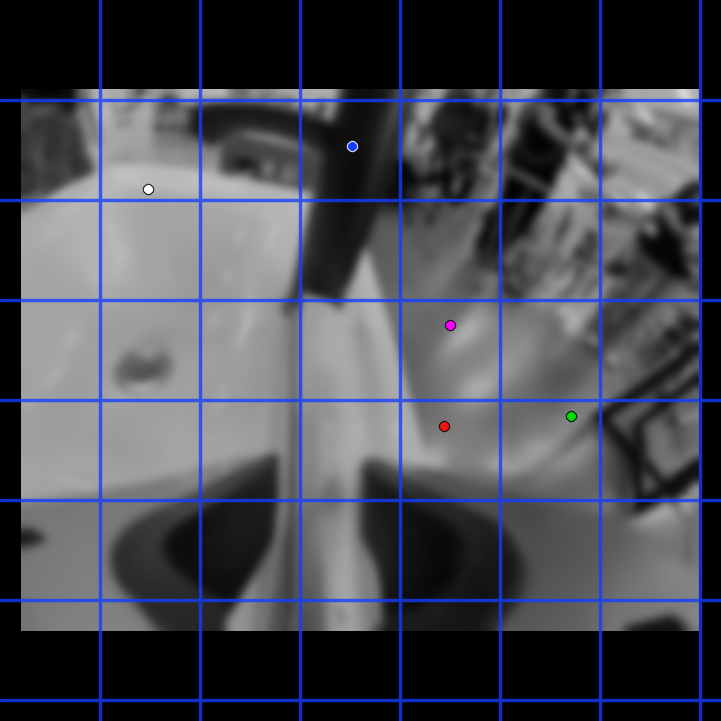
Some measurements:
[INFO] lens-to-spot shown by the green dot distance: 45.0 inches
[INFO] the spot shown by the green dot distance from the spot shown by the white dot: 63.7 inches
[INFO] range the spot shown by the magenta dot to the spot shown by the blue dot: 50.3 inches
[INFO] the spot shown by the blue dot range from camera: 4.7 inches
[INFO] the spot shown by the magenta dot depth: 51.9 inches
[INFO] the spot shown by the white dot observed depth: 10.9 inches
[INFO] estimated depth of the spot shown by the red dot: 36.3 inches
